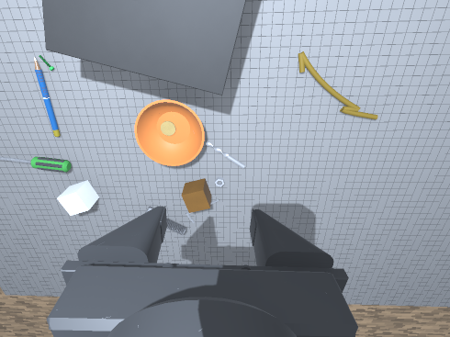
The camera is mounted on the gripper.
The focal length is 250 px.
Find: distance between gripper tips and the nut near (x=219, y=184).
23.5 cm
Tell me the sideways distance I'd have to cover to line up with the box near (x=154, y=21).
left: 5.0 cm
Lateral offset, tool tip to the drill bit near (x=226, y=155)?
right: 2.0 cm
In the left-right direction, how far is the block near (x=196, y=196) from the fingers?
left: 2.4 cm
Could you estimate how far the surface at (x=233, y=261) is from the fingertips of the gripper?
35.3 cm
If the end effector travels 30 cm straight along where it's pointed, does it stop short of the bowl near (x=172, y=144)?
no
